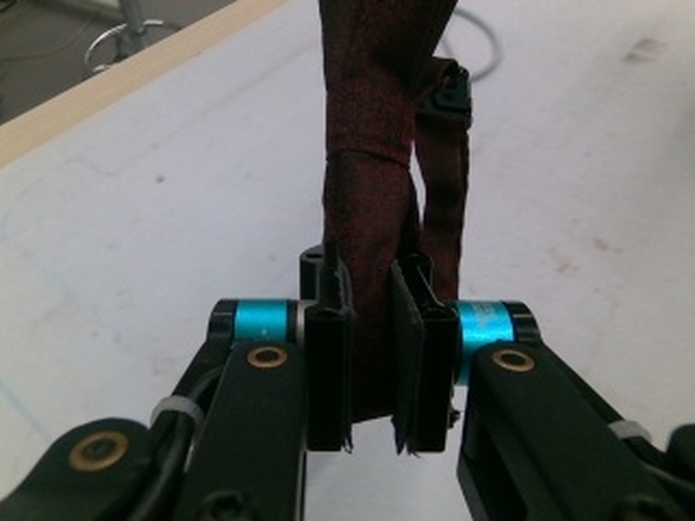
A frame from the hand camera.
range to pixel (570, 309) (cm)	27.0
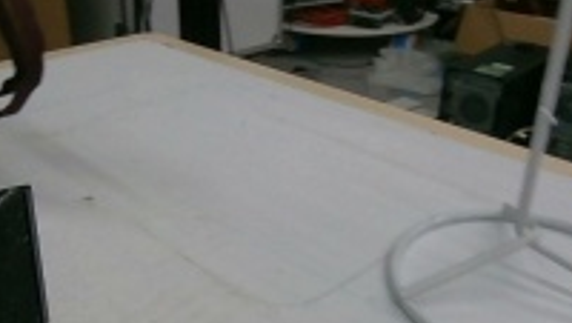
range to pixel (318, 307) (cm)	29.3
